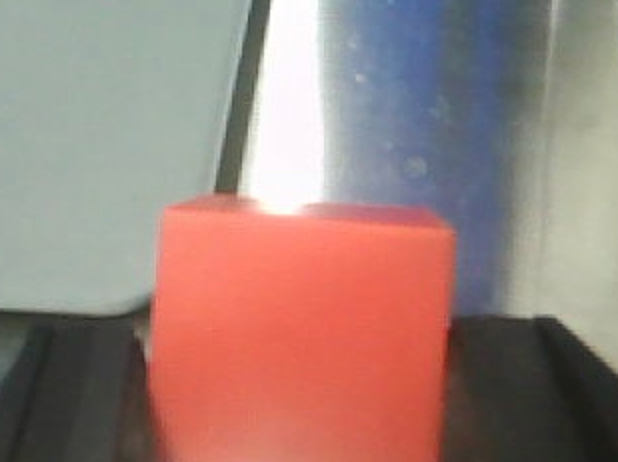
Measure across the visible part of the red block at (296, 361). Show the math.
Physical size ~ 3.1 cm
Edge pixels: (151, 352), (443, 371)
Size in the image = sqrt((443 - 151)**2 + (371 - 352)**2) = 293 px
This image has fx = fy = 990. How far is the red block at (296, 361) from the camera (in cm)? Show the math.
Distance = focal length * physical size / size in the image = 990 * 3.1 / 293 = 10.5 cm
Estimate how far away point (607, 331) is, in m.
0.294
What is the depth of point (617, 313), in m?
0.298
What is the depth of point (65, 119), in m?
0.352
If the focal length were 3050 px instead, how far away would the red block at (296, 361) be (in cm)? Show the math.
Distance = focal length * physical size / size in the image = 3050 * 3.1 / 293 = 32.3 cm
